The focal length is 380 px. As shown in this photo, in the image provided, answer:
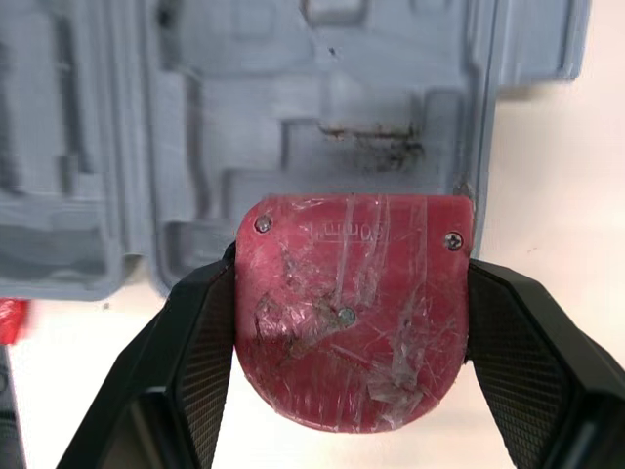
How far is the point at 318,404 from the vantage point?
87 mm

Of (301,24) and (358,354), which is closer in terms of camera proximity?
(358,354)

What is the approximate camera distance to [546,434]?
0.204 feet

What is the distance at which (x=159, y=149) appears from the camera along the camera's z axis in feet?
0.442

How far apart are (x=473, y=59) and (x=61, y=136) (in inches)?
5.75

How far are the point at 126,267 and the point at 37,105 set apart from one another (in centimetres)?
6.7

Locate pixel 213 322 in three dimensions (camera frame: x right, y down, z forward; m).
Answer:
(-0.020, 0.018, 0.077)

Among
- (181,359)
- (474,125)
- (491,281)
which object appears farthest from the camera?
(474,125)

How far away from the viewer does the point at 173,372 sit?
6.0cm

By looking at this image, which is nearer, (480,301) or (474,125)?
(480,301)

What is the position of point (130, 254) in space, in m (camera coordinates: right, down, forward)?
(-0.069, 0.007, 0.143)

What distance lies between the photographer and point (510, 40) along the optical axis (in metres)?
0.115

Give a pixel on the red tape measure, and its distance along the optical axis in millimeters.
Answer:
(352, 304), 88 millimeters

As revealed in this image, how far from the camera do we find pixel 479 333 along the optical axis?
0.285 ft

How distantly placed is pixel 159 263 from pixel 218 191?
0.114 ft

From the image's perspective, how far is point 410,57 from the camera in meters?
0.122

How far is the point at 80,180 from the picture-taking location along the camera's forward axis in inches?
5.59

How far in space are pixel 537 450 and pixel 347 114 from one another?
104mm
